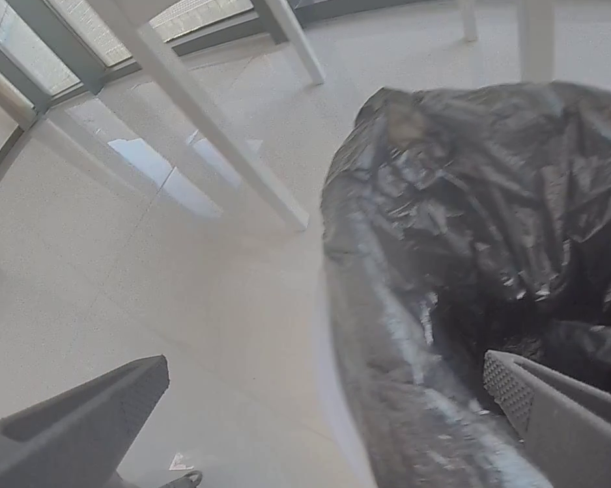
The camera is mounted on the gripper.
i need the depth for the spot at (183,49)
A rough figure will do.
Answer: 46 inches
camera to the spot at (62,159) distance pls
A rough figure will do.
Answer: 52 inches
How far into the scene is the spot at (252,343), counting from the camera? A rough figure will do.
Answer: 18 inches
